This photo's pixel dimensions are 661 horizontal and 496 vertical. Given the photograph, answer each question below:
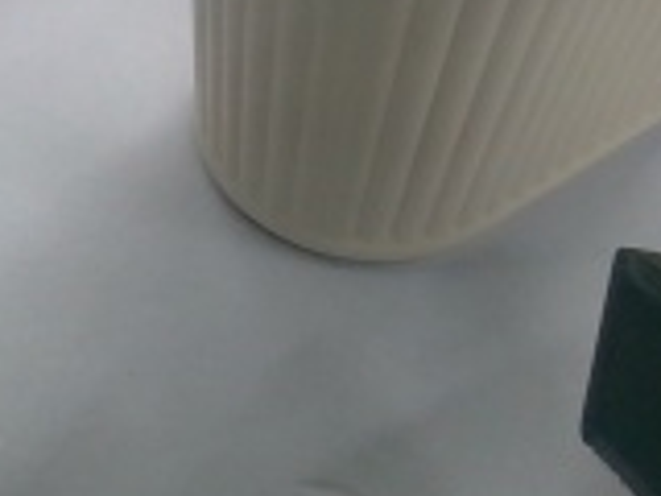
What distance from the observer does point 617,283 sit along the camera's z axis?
100mm

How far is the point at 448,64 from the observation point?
106 mm

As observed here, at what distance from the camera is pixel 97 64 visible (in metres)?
0.157

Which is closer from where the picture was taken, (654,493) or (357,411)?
(654,493)

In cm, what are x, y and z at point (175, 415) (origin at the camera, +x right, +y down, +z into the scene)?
(-2.2, 2.4, 12.5)

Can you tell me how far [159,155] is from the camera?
0.485ft

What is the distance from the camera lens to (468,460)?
0.127 m

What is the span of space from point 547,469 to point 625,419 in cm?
3.2

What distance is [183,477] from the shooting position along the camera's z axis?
0.120m

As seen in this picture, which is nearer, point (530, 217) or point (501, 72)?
point (501, 72)

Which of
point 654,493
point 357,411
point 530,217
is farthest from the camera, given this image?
point 530,217

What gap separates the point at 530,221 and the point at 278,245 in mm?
40

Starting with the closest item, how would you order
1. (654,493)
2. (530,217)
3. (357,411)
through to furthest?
1. (654,493)
2. (357,411)
3. (530,217)

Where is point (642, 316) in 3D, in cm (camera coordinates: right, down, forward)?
(3.1, 0.7, 9.6)

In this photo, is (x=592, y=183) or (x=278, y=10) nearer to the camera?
(x=278, y=10)

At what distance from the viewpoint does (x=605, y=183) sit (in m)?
0.155

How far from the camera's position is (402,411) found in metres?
0.130

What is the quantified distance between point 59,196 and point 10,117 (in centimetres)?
1.9

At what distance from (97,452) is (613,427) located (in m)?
0.066

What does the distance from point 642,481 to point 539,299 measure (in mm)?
48

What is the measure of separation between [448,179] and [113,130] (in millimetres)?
58

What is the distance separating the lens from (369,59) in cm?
10.6

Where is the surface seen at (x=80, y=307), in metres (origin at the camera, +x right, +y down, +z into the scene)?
(-0.038, 0.009, 0.132)
